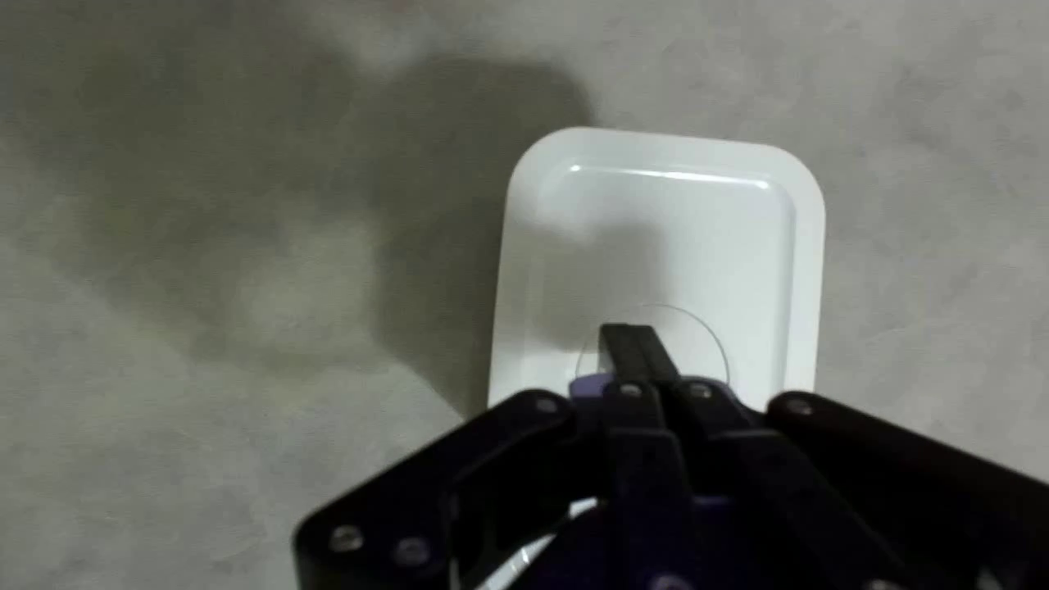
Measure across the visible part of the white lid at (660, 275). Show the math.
Physical size ≈ 10.6 cm
Edge pixels: (499, 264), (821, 287)
Apparent size = √((821 - 499)² + (287 - 264)²) = 323 px
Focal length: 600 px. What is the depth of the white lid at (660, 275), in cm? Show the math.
Distance from the camera = focal length × physical size / apparent size = 600 × 10.6 / 323 = 19.7 cm
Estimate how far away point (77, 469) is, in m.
0.335
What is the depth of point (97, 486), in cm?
33.6
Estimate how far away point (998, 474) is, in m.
0.101
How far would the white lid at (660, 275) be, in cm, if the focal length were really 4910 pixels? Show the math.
Distance from the camera = focal length × physical size / apparent size = 4910 × 10.6 / 323 = 161.1 cm
